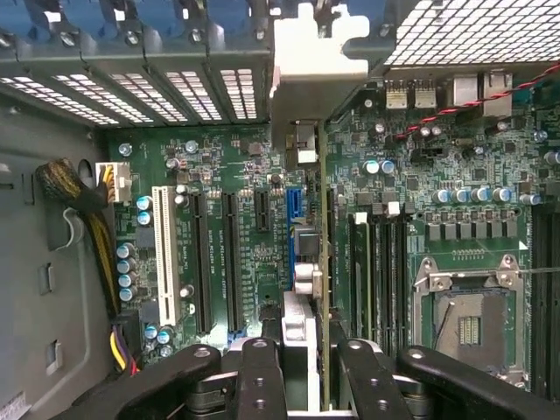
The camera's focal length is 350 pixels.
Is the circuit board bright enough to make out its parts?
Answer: Yes, it's well lit
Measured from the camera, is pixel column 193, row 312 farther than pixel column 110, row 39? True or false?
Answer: true
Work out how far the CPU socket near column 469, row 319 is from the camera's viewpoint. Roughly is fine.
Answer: 23cm
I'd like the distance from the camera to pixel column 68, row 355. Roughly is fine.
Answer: 18cm
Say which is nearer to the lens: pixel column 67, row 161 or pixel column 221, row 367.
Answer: pixel column 221, row 367
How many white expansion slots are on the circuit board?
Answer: One
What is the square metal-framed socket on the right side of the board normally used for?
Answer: Holding a computer's processor
